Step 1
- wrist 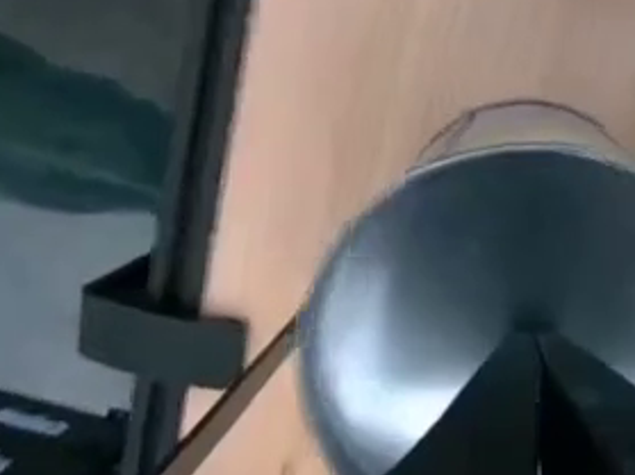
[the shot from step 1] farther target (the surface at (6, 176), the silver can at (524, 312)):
the surface at (6, 176)
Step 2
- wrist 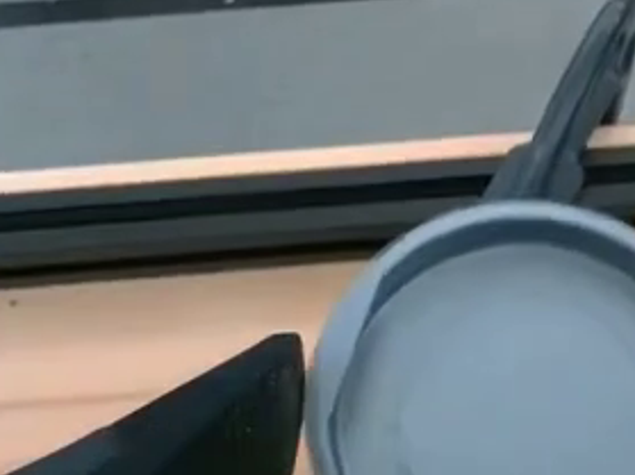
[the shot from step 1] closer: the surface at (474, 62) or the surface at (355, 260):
the surface at (355, 260)
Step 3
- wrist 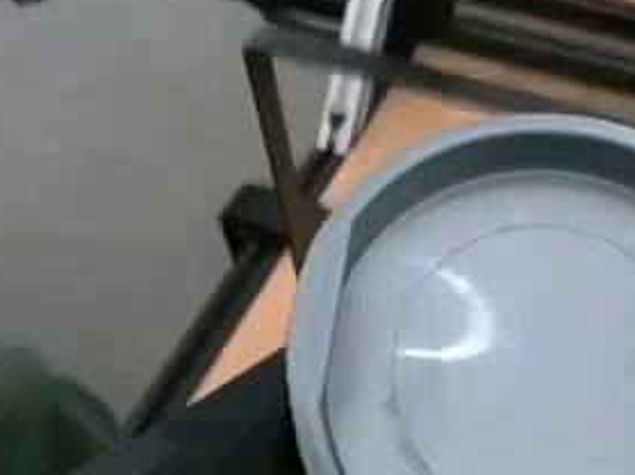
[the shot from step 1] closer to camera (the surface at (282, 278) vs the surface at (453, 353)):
the surface at (453, 353)
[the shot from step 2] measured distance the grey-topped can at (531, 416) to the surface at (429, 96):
1.220 meters
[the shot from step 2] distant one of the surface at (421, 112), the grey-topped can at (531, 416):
the surface at (421, 112)
